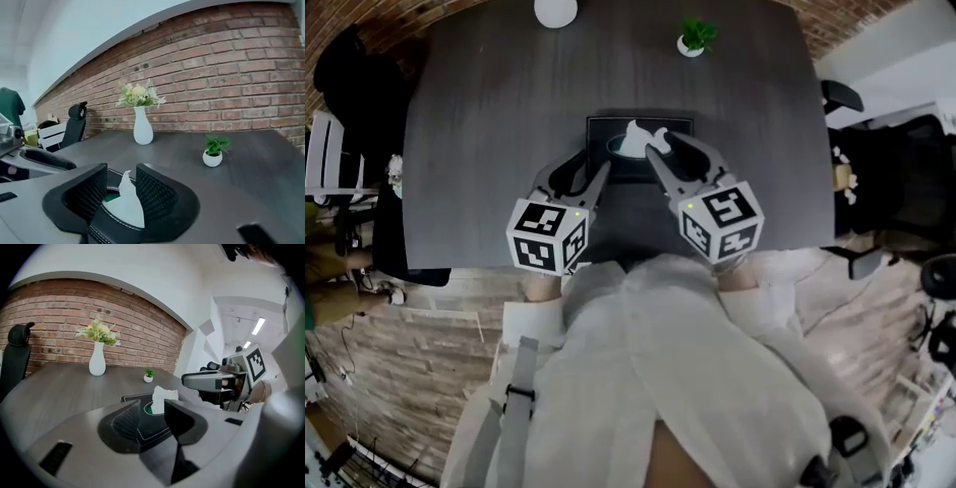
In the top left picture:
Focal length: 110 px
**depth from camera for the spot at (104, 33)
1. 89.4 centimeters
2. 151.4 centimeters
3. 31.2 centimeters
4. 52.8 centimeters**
4. 52.8 centimeters

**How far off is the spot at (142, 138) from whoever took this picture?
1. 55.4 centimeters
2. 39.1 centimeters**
1. 55.4 centimeters

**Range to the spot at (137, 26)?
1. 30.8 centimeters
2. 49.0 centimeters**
2. 49.0 centimeters

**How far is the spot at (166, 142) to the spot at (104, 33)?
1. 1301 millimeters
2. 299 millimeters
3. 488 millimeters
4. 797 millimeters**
4. 797 millimeters

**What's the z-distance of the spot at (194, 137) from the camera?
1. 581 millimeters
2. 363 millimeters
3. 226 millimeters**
1. 581 millimeters

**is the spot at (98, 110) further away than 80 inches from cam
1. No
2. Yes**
1. No

